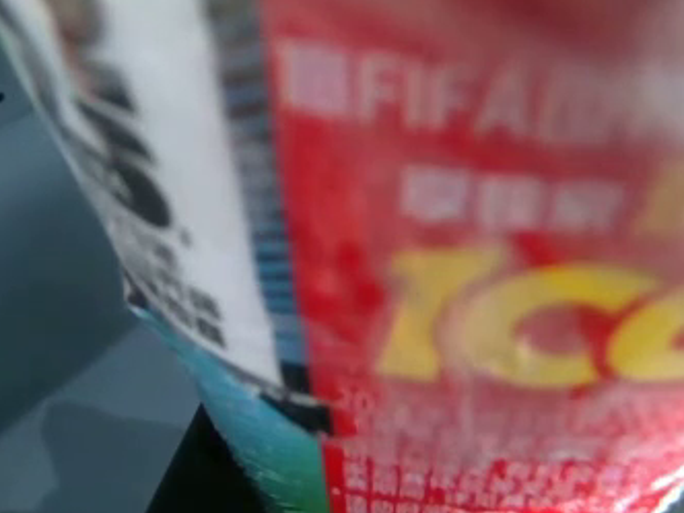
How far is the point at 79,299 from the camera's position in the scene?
1.038 feet

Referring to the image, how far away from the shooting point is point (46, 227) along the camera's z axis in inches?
13.34

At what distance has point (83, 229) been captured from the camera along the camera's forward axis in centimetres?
34.2

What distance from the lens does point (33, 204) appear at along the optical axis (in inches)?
13.59

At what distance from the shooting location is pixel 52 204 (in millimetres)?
348

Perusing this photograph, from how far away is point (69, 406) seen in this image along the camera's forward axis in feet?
0.92
